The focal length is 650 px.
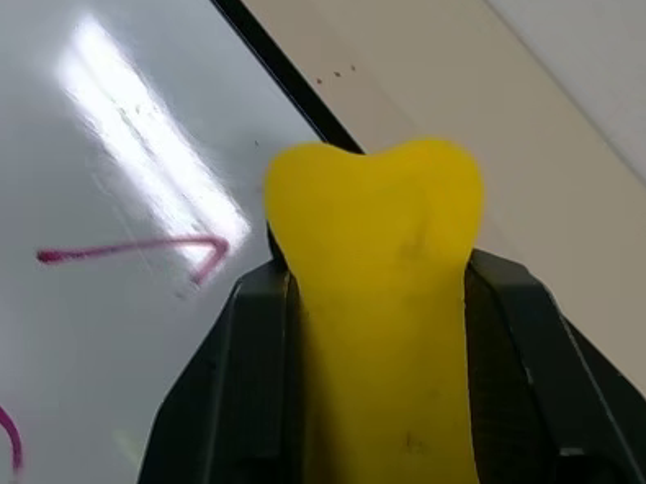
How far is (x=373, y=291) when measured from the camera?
9.1 cm

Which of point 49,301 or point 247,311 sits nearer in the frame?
point 247,311

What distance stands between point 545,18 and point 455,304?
8.0 cm

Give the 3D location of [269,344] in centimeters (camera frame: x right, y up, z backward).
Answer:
(-0.6, -1.2, -7.4)

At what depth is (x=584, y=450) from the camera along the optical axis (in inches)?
2.45

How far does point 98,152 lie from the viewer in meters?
0.119

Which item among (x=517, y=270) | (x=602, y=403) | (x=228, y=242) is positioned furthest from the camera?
(x=228, y=242)

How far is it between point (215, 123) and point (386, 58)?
0.038m

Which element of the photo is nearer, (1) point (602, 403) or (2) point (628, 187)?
(1) point (602, 403)

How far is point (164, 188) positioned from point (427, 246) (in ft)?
0.172

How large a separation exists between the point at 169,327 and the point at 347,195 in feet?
0.141

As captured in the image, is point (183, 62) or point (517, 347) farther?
point (183, 62)

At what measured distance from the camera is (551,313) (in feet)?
0.254

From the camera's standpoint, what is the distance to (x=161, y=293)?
115 mm

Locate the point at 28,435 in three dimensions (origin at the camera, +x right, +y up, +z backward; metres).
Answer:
(-0.049, -0.032, -0.108)

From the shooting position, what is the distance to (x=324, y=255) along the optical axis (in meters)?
0.091

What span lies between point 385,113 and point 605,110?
0.161 ft

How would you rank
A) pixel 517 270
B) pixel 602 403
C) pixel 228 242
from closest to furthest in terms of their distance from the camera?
pixel 602 403
pixel 517 270
pixel 228 242

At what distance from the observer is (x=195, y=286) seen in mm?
116

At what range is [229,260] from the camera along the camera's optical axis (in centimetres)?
11.7

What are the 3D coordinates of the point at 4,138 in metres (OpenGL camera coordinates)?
(-0.059, 0.019, -0.117)

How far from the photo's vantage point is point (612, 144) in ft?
0.449

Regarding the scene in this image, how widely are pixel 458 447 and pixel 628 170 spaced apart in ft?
0.259
